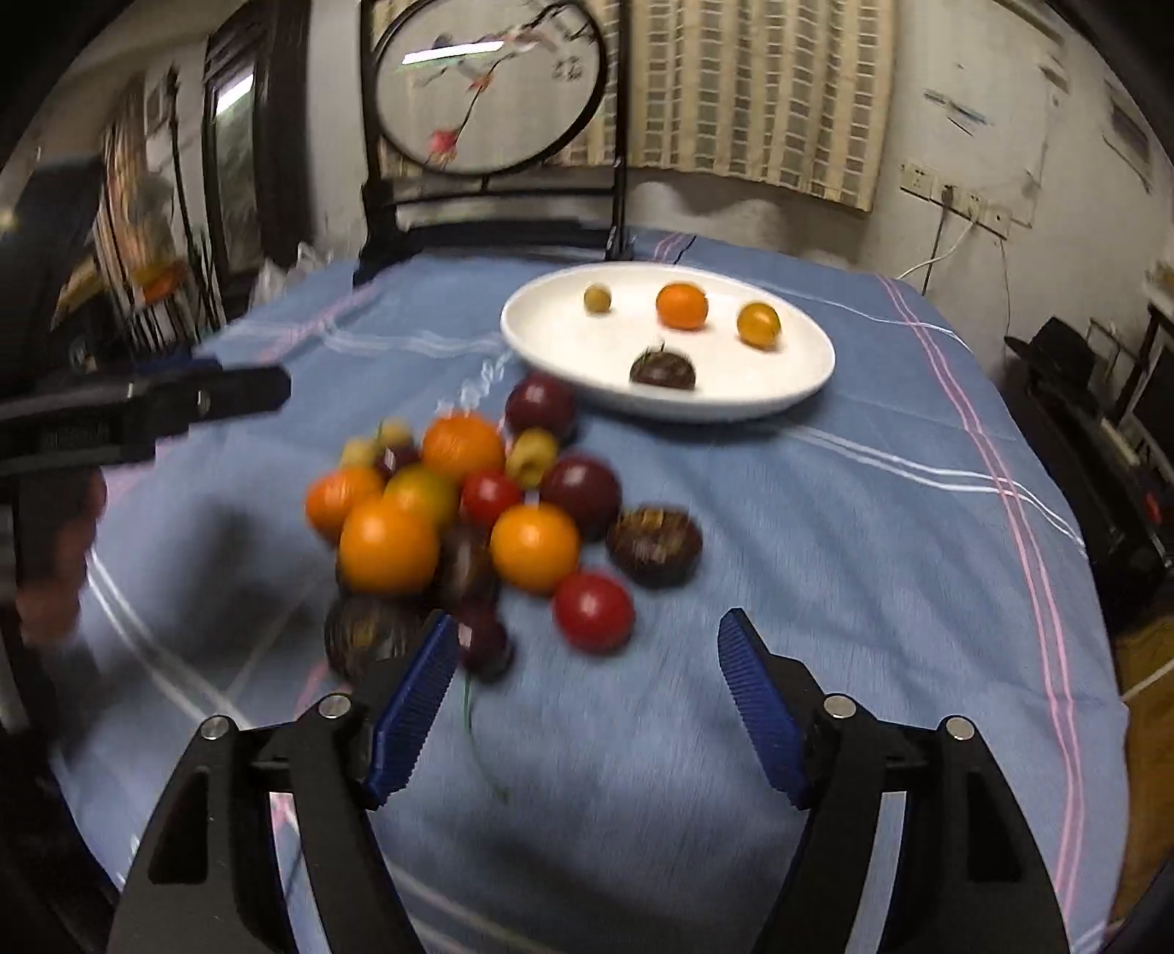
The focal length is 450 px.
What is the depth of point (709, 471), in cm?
24.1
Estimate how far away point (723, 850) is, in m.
0.111
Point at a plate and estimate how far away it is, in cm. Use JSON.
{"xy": [557, 330], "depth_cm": 35.1}
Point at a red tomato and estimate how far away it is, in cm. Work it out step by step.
Location: (593, 610)
Opposite edges: (561, 581), (625, 645)
Apparent span = √((625 - 561)² + (645 - 581)²) = 91 px
Actual span ≈ 3.3 cm
Distance from the camera = focal length × actual span / apparent span = 450 × 3.3 / 91 = 16.3 cm
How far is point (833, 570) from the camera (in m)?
0.192
